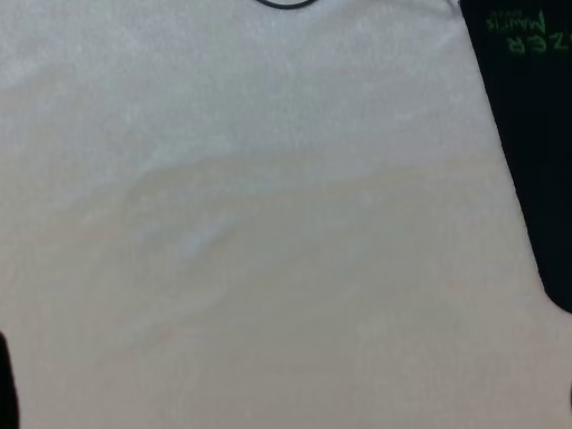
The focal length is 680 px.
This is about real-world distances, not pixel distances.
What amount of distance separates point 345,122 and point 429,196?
2.71 inches

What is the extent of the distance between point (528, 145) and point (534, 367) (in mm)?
138

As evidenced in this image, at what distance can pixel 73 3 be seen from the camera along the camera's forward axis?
45.1 cm

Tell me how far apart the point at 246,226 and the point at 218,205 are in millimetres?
21

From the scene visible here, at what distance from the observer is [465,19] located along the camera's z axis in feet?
1.524

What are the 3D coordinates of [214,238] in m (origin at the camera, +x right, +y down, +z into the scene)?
(-0.040, 0.013, 0.373)

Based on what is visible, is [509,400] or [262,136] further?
[262,136]

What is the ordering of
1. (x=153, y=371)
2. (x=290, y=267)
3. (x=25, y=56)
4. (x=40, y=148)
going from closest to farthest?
1. (x=153, y=371)
2. (x=290, y=267)
3. (x=40, y=148)
4. (x=25, y=56)

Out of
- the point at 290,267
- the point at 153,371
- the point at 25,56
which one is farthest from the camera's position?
the point at 25,56

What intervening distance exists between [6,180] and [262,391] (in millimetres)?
187

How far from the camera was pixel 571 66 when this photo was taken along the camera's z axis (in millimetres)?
447

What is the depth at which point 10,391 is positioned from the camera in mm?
113

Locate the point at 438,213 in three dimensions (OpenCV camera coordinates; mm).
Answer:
(87, -1, 390)

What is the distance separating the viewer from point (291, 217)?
1.255 ft

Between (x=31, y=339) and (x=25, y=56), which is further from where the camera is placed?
(x=25, y=56)

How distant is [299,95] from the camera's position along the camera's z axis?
425mm

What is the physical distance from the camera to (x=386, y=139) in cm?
41.3

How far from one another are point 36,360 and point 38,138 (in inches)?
5.28

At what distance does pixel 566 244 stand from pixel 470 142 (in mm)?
81

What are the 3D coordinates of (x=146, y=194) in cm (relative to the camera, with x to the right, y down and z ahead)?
(-8.0, -1.1, 38.4)

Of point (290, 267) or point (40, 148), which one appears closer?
point (290, 267)

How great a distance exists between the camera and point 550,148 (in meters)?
0.415

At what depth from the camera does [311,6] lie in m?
0.463
